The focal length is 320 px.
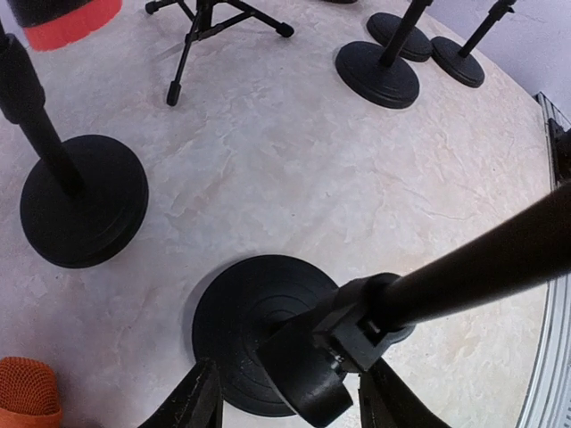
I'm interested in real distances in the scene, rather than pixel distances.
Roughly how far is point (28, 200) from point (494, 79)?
707mm

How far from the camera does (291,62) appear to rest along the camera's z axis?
331 millimetres

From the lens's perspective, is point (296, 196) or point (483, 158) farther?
point (483, 158)

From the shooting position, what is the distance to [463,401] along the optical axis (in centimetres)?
21.2

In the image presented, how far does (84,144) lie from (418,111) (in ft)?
1.179

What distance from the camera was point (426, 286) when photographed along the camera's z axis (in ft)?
0.220

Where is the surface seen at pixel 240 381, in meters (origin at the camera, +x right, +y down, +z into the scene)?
(-0.029, 0.106, 0.181)

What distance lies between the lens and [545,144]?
436mm

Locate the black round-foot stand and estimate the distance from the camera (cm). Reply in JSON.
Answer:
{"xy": [250, 320], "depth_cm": 19.8}

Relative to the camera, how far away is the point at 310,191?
0.862 feet

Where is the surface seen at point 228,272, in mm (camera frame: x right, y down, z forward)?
(-39, 39, 210)

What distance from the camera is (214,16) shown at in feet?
1.126

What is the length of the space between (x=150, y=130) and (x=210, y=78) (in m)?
0.087

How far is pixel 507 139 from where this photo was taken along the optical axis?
1.280ft

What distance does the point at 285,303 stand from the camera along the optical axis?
8.16 inches

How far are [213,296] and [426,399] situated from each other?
0.188m

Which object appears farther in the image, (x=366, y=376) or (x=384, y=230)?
(x=384, y=230)

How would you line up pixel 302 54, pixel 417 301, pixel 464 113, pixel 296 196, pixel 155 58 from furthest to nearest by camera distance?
1. pixel 464 113
2. pixel 302 54
3. pixel 155 58
4. pixel 296 196
5. pixel 417 301
